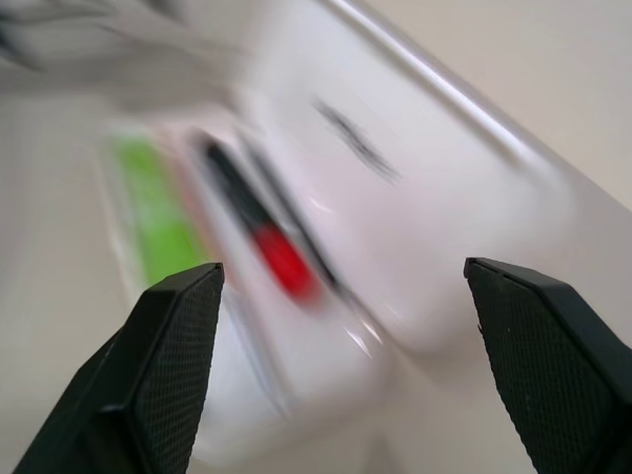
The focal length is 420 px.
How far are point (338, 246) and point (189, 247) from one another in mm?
79

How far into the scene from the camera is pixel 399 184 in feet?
0.642

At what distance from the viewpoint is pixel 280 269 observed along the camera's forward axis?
0.210 metres

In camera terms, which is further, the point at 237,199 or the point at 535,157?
the point at 237,199

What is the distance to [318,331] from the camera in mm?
193

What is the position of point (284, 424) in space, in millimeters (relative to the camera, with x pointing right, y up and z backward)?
(-12, -74, -162)

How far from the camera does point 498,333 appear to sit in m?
0.086

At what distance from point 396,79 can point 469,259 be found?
0.124 metres

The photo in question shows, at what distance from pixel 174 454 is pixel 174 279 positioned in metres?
0.033

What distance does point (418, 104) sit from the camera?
0.189 metres

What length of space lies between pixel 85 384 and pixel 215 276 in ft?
0.135

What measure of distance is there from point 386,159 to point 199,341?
5.76 inches

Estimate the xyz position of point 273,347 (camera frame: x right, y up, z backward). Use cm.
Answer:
(-1.9, -5.0, -18.6)

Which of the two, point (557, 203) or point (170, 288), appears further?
point (557, 203)

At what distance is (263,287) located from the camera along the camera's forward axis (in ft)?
0.682

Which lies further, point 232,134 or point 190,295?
point 232,134

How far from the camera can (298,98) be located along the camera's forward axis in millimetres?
257

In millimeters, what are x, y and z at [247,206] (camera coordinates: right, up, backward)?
(-39, 18, -239)

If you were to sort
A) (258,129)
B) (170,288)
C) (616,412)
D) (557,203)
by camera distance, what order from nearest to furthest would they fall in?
(616,412)
(170,288)
(557,203)
(258,129)

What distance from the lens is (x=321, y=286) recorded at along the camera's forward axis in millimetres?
210

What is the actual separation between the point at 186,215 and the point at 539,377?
20.4cm

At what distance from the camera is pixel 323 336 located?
19.1 centimetres

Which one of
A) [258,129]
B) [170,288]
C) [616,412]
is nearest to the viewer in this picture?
[616,412]
